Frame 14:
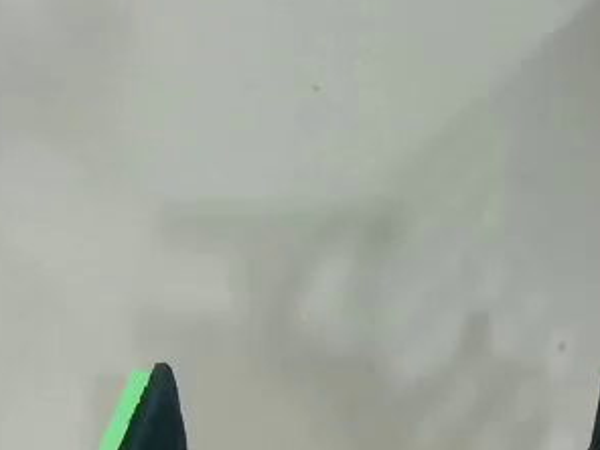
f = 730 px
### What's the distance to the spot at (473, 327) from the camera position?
24.9 centimetres

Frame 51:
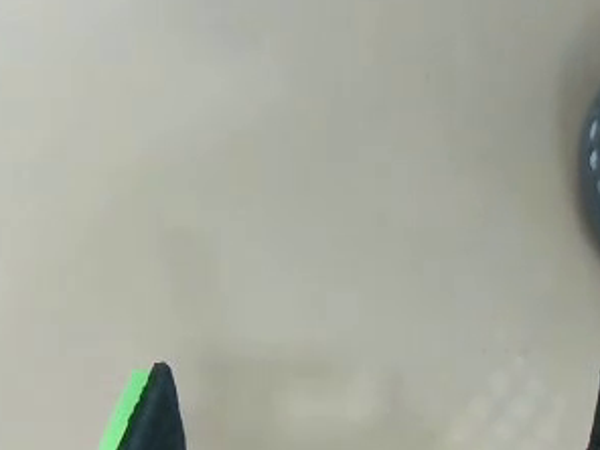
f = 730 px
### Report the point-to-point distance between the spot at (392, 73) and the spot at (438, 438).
23.9 centimetres

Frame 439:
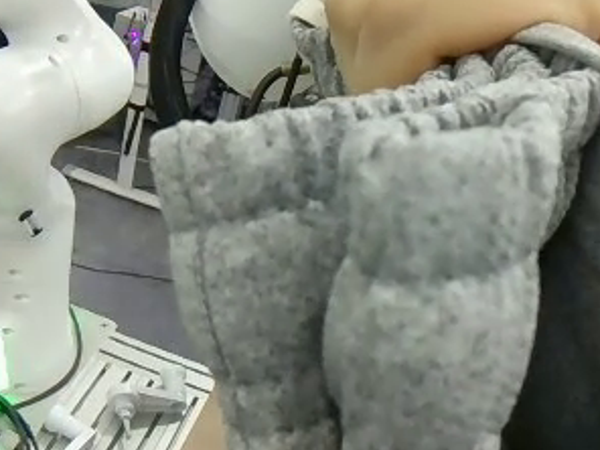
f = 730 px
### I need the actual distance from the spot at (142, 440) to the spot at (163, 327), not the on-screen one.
138.1 centimetres

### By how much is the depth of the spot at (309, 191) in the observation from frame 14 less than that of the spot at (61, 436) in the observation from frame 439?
50.7 centimetres

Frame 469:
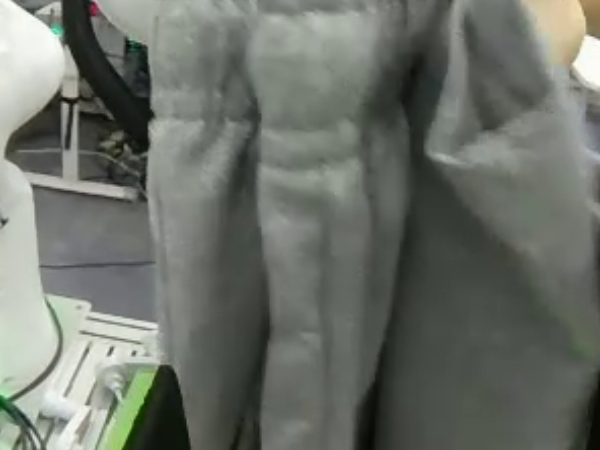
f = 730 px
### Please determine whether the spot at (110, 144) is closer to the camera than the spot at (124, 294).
no

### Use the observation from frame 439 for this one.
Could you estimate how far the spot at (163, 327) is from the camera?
215.3 centimetres

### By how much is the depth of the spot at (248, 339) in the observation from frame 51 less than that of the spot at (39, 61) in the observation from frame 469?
24.8 centimetres

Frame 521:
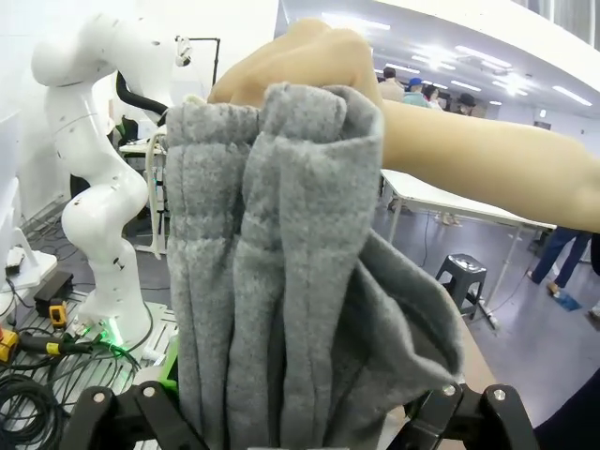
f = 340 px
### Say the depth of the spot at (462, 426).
8.3 centimetres

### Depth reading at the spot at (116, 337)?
69.1 centimetres

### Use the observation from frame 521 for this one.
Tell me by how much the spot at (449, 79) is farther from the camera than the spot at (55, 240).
332.2 centimetres

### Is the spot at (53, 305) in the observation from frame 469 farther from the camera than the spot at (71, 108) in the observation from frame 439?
yes

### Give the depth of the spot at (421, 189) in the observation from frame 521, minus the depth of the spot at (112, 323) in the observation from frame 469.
98.6 centimetres

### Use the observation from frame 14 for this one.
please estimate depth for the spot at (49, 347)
24.1 centimetres

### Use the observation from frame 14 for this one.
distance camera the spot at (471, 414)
24.7 centimetres

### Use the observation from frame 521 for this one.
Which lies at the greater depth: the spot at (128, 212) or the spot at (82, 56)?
the spot at (128, 212)

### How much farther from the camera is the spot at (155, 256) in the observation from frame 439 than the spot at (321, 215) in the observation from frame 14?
220.5 centimetres

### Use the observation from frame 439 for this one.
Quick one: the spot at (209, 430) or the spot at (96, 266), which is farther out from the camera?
the spot at (96, 266)

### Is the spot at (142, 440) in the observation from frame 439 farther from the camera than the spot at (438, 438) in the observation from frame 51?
yes

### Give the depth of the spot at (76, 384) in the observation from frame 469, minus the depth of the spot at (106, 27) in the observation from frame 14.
58.2 centimetres

